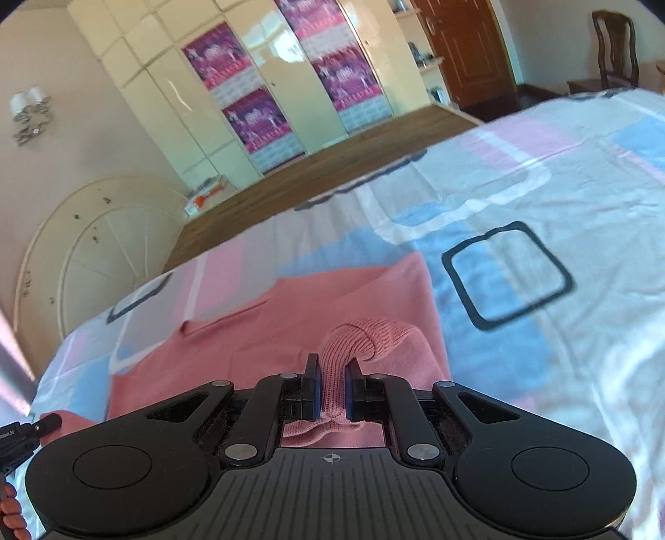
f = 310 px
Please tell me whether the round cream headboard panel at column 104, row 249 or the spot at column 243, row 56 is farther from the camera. The spot at column 243, row 56
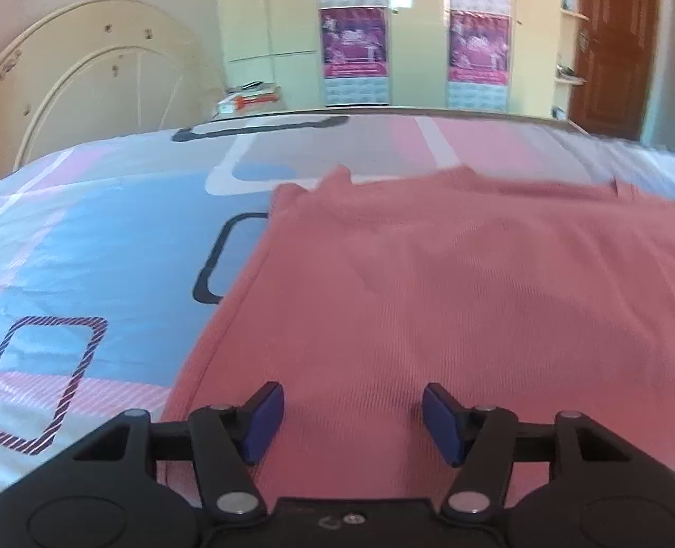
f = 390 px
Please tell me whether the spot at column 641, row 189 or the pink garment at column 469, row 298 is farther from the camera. The spot at column 641, row 189
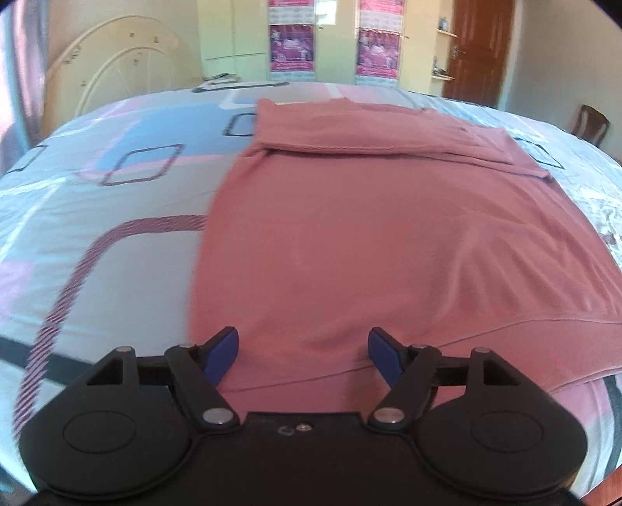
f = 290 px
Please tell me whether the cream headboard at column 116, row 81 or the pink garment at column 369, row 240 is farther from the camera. The cream headboard
